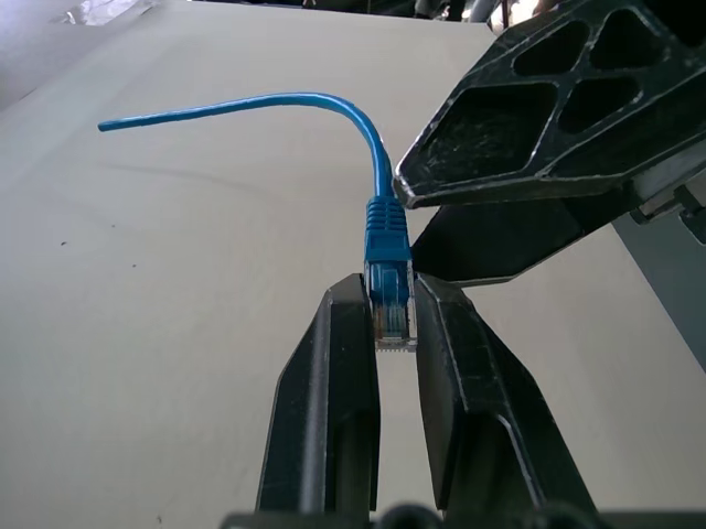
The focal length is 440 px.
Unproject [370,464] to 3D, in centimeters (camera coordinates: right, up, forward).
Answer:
(0.2, -2.9, 6.4)

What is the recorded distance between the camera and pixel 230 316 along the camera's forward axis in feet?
0.61

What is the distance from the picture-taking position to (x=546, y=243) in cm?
10.2

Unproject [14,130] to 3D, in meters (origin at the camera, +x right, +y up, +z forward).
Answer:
(-0.225, 0.090, 0.285)

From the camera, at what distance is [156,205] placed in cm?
23.4

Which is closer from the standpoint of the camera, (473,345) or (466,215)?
(473,345)

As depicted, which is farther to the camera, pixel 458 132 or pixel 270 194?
pixel 270 194

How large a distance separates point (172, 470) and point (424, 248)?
105 millimetres

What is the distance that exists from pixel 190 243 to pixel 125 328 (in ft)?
0.18

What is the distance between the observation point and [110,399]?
152 millimetres

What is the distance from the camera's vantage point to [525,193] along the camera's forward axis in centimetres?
6.9

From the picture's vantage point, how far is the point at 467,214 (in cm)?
11.2

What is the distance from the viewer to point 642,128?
0.06 meters

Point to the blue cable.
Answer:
[380, 237]

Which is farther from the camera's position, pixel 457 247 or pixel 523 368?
pixel 457 247

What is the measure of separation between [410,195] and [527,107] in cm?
2.5

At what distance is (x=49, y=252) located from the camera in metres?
0.20

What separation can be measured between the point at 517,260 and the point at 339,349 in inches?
2.33
